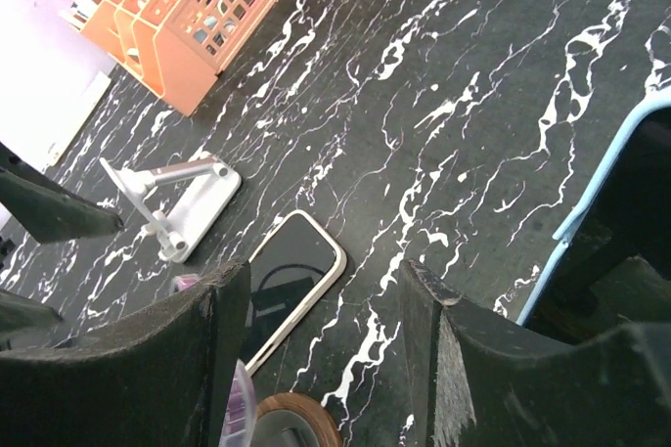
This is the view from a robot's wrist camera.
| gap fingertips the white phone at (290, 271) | 19.4 centimetres |
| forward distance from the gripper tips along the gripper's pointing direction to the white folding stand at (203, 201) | 21.3 centimetres |
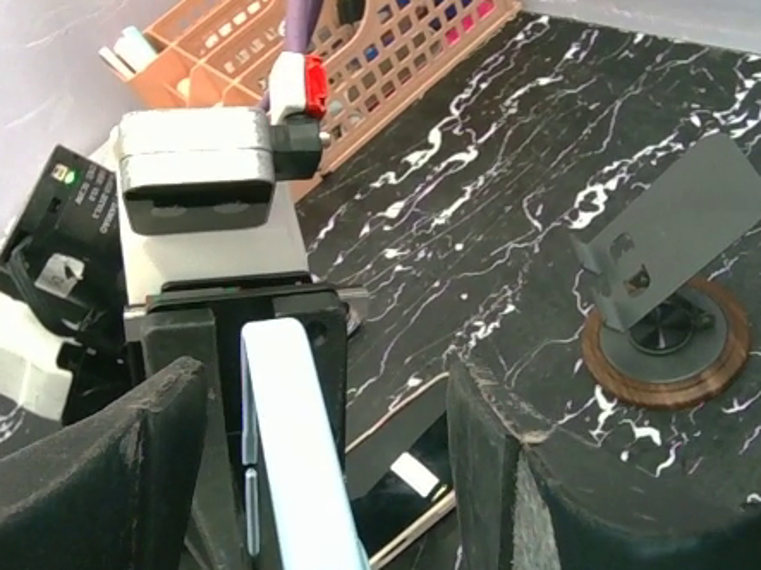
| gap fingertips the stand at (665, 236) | 28.6 centimetres |
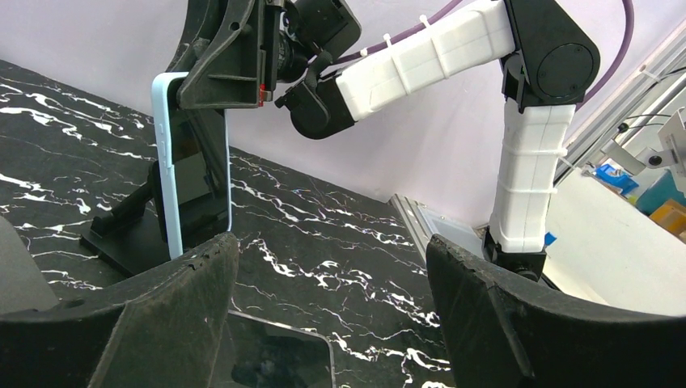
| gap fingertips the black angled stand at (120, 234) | 27.0 centimetres |
